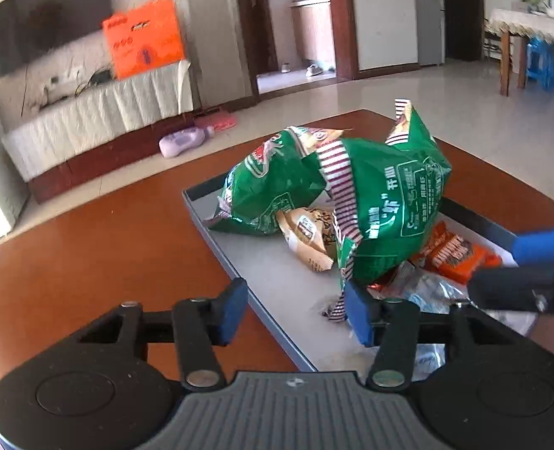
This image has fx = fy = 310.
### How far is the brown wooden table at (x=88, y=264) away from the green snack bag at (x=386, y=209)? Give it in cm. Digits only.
29.4

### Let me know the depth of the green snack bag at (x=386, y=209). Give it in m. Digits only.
0.164

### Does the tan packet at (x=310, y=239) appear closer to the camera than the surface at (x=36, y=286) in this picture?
Yes.

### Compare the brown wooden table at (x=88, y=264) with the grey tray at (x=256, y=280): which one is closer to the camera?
grey tray

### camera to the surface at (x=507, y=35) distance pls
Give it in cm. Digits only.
160.1

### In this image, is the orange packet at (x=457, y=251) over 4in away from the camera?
Yes.

